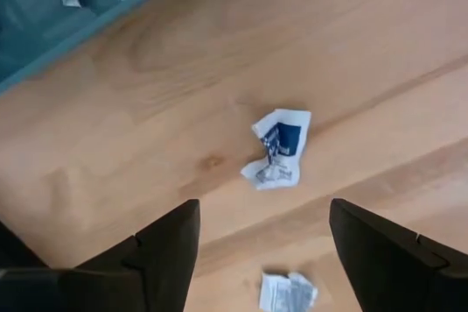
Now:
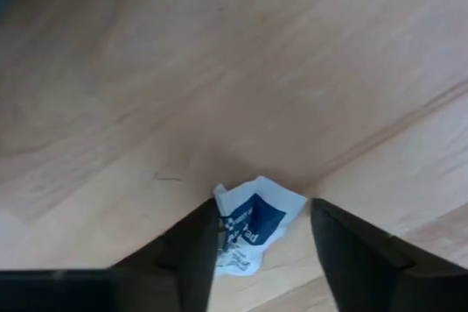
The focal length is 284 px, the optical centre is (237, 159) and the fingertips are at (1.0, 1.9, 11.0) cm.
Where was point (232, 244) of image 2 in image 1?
[274, 159]
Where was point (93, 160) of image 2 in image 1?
[198, 82]
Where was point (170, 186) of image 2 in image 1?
[244, 108]
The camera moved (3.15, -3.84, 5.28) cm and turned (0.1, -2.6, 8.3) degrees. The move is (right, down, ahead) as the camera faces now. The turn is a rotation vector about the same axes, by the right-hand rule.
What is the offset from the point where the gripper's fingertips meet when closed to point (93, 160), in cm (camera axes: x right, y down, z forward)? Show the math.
Match in image 1: (198, 82)
Lens distortion: small
With the camera's turn undone = (198, 82) rotated by (-0.1, 2.6, -8.3) degrees = (200, 88)
Disparity in x = 200 - 93 = 107 px
Pixels from centre = 200 - 237 = -37 px
Depth = (focal length * move right - pixels from centre * move ahead) / disparity = (284 * 3.15 - (-37) * 5.28) / 107 = (894.6 - (-195.36)) / 107 = 1089.96 / 107 = 10.2 cm
Right of the camera = (x - centre x) * depth / focal length = (93 - 237) * 10.2 / 284 = -5.2 cm
Down from the camera = (y - centre y) * depth / focal length = (160 - 159) * 10.2 / 284 = 0.0 cm
From the fingertips = (right, down, depth) - fingertips = (-5.2, 0.0, 10.2) - (1.0, 1.9, 11.0) = (-6.2, -1.9, -0.8) cm
Between the fingers? no
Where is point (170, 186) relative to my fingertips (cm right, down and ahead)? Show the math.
Match in image 1: (244, 108)
Lens distortion: small
With the camera's turn undone = (244, 108) rotated by (-0.1, 2.6, -8.3) degrees = (249, 107)
Disparity in x = 249 - 170 = 79 px
Pixels from centre = 249 - 237 = 12 px
Depth = (focal length * move right - pixels from centre * move ahead) / disparity = (284 * 3.15 - 12 * 5.28) / 79 = (894.6 - 63.36) / 79 = 831.24 / 79 = 10.5 cm
Right of the camera = (x - centre x) * depth / focal length = (170 - 237) * 10.5 / 284 = -2.5 cm
Down from the camera = (y - centre y) * depth / focal length = (186 - 159) * 10.5 / 284 = 1.0 cm
From the fingertips = (right, down, depth) - fingertips = (-2.5, 1.0, 10.5) - (1.0, 1.9, 11.0) = (-3.5, -0.9, -0.5) cm
Between the fingers? maybe
